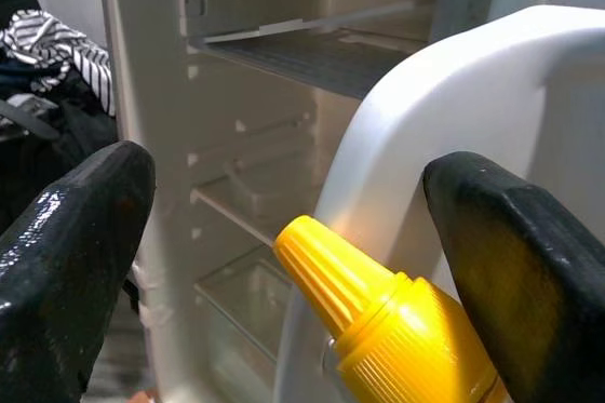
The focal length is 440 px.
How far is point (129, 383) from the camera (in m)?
0.939
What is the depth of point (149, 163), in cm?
10.3
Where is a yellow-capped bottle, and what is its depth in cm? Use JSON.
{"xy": [390, 339], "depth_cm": 7.6}
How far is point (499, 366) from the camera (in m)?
0.075
